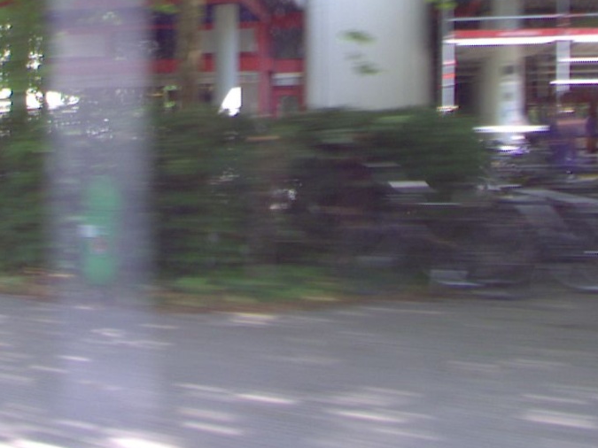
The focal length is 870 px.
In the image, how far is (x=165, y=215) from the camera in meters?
9.03

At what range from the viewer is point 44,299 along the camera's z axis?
771cm

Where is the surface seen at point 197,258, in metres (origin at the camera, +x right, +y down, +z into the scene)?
(-1.01, 0.32, 8.49)

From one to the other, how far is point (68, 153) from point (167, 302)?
2.26 meters

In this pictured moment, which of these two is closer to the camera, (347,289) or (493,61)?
(347,289)

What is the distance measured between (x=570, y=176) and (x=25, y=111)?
5.63m

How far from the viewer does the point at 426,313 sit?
7.32 metres

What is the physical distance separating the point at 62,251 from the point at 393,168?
10.8 feet

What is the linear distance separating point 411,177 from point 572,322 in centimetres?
197

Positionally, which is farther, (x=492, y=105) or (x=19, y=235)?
(x=492, y=105)

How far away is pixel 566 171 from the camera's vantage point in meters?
10.7

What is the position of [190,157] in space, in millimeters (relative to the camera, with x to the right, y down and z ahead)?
(-1052, -620, 8331)

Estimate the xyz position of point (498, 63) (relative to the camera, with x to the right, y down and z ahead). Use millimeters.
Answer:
(4855, -3860, 22157)

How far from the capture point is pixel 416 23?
25344 mm

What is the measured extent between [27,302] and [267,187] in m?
2.42

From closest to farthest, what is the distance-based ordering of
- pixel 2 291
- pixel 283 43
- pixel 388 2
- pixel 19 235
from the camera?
pixel 2 291 → pixel 19 235 → pixel 388 2 → pixel 283 43

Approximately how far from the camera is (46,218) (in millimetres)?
8390

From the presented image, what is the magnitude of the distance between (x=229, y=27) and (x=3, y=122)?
14743 mm

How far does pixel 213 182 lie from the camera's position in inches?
335

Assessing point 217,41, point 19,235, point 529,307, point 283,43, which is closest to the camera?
point 529,307

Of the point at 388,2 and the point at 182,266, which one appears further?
the point at 388,2

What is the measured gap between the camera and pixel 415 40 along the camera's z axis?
2540 cm

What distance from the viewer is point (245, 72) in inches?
1019
